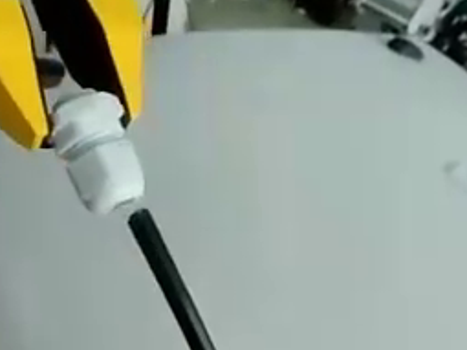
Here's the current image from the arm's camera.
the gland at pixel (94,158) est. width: 1.8 cm
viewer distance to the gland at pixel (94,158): 9.3 cm
